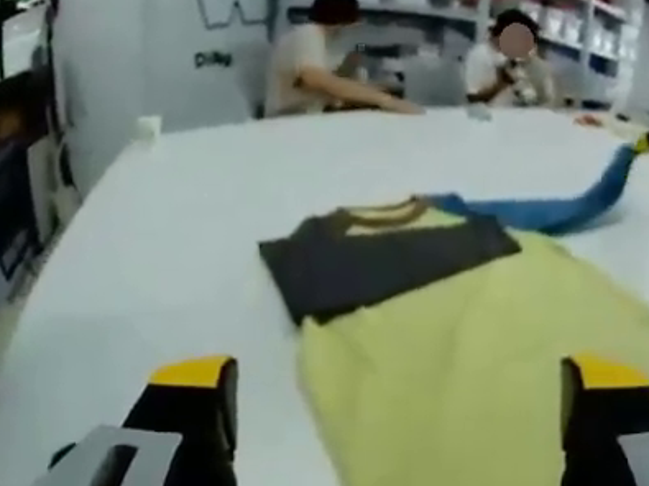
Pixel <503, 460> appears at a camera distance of eighteen centimetres.
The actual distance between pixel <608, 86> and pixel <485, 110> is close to three hundred seventy-eight centimetres.
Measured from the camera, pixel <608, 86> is two hundred ninety-four centimetres away.
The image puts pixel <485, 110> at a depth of one hundred four centimetres.
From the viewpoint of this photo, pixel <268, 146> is seventy-nine centimetres away.
